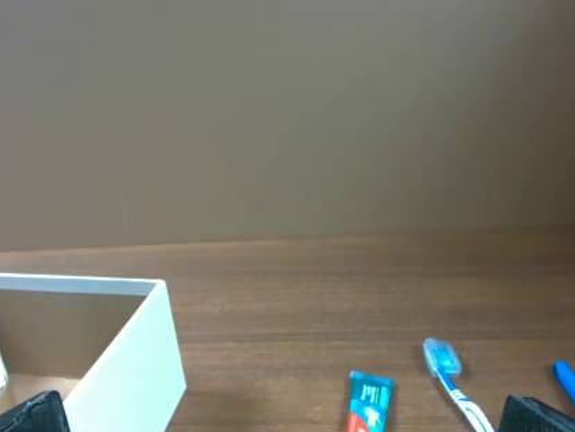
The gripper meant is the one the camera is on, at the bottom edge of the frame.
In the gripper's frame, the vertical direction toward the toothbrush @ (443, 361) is down.
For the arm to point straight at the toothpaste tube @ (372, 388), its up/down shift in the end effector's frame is 170 mm down.
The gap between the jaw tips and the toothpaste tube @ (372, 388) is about 270 mm.
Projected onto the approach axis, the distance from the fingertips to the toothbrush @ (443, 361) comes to 229 mm.
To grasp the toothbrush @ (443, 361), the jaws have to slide right.
